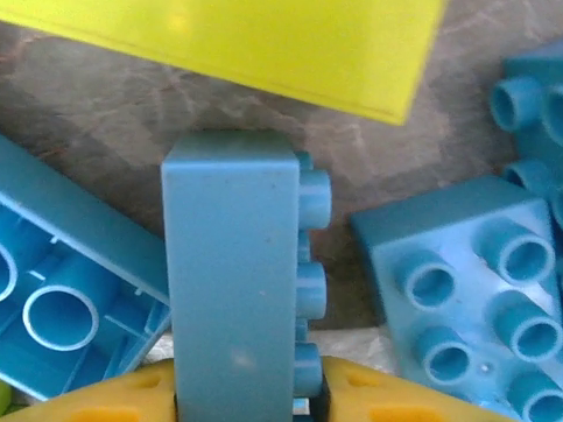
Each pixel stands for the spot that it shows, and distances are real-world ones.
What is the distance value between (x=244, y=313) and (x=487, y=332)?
0.050m

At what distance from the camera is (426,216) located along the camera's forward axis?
0.088 m

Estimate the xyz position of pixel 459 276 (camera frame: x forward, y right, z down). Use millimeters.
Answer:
(85, 32, 12)

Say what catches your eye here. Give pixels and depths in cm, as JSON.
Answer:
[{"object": "light blue plastic brick", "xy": [231, 258], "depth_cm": 6.5}]

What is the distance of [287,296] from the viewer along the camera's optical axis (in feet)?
0.219

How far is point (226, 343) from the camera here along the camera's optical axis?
68 millimetres

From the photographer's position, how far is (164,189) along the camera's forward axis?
0.062m

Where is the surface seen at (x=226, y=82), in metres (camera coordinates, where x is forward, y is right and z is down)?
(0.089, -0.011, -0.025)

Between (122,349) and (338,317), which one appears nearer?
(122,349)

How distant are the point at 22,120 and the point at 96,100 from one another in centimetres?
1.6

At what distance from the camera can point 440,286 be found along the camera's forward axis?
0.273 feet

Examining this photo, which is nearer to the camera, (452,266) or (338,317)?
(452,266)

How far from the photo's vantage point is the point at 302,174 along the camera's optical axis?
0.240 ft

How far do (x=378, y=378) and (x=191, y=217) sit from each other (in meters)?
0.044

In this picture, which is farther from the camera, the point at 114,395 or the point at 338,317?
the point at 338,317

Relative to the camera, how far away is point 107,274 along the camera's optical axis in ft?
0.274

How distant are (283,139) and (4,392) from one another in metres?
0.090

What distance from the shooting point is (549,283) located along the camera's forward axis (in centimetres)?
8.5
